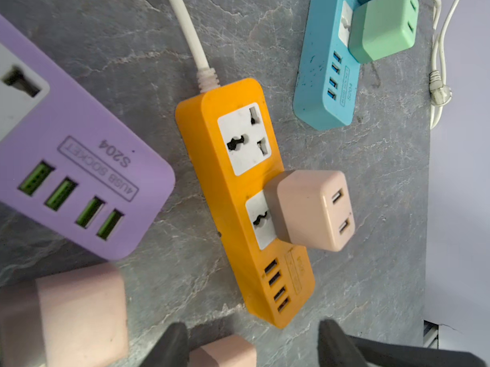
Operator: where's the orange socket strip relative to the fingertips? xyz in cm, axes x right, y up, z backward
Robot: 1.9, -0.4, -8.9
